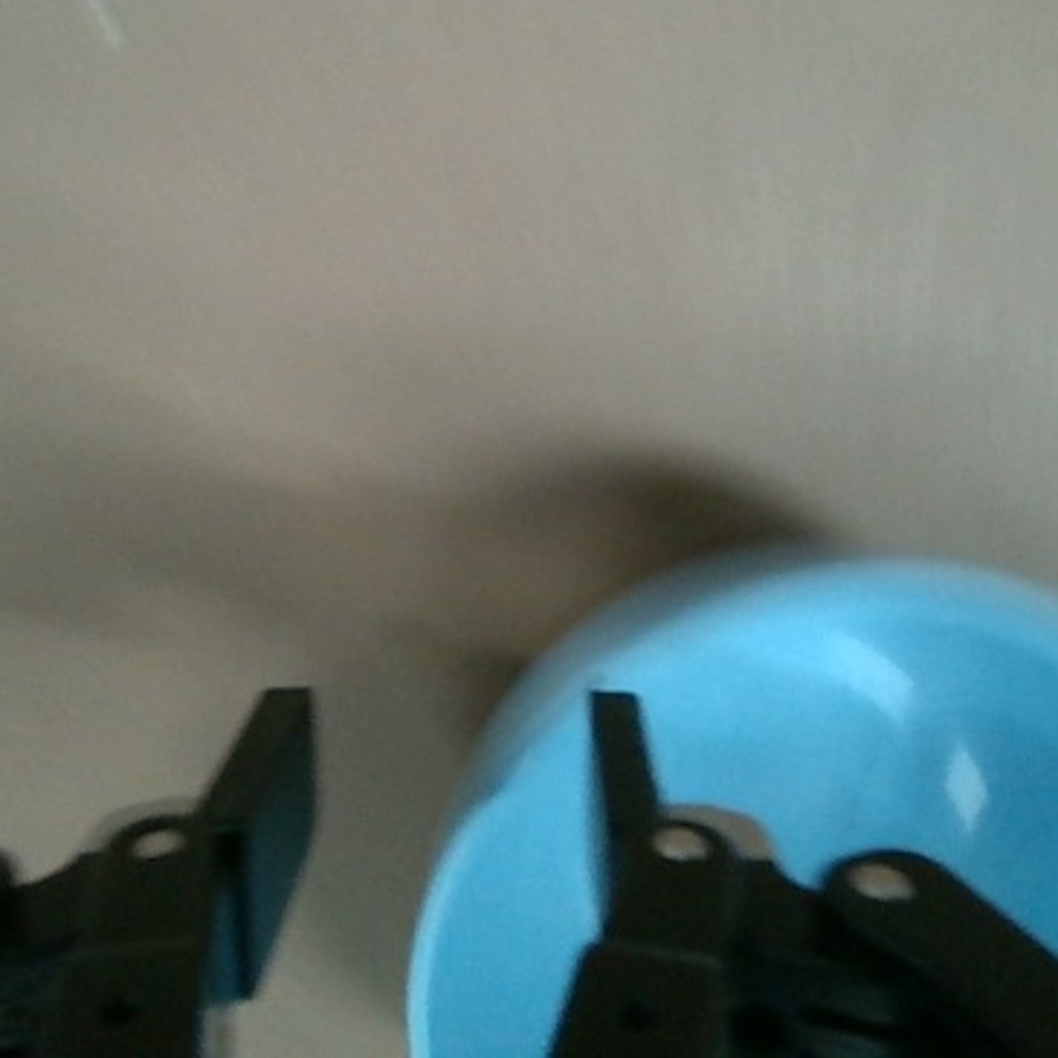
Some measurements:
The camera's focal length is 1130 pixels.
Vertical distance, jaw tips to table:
0.047 m
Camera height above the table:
0.194 m
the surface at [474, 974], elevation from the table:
0.038 m
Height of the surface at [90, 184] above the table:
0.000 m
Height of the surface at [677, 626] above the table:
0.030 m
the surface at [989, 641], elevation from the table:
0.025 m
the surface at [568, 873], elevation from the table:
0.021 m
